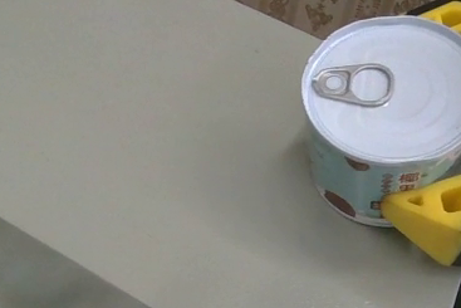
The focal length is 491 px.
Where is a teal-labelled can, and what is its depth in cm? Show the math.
Position in the image: (398, 97)
Opposite edges: (328, 38), (443, 175)
Span in the image = sqrt((443 - 328)^2 + (175 - 38)^2) = 179 px
Real span: about 7.7 cm
Depth = focal length * real span / span in the image = 491 * 7.7 / 179 = 21.1 cm
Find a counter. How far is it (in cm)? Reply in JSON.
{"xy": [109, 141], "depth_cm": 24.8}
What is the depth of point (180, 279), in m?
0.211
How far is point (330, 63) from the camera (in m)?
0.209
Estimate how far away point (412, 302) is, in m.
0.220
